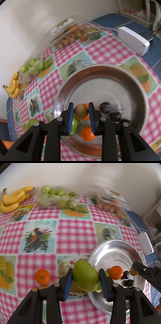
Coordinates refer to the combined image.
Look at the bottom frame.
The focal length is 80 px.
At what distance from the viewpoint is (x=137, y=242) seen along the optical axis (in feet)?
0.963

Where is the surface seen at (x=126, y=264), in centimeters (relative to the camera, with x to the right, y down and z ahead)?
(16.1, 7.3, 22.6)

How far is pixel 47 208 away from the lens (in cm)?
26.7

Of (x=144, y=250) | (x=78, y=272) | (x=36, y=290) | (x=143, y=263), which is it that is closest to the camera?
(x=36, y=290)

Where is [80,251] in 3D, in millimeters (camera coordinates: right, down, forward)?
(0, 23, 215)

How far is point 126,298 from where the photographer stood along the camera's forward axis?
0.054 meters

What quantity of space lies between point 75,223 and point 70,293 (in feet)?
0.710

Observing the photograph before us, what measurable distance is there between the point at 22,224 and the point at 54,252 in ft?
0.574

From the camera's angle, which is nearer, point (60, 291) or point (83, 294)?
point (60, 291)

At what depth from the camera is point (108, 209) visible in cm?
33.3

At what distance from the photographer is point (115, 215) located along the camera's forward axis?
34.1 cm

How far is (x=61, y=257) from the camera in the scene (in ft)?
0.641

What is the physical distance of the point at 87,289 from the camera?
0.095 meters

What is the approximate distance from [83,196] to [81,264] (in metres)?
0.390

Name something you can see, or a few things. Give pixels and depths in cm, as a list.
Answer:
- green mango [86, 277]: 9.3 cm

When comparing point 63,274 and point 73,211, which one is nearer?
point 63,274

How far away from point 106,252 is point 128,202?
0.432m

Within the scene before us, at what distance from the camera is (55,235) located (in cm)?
22.1
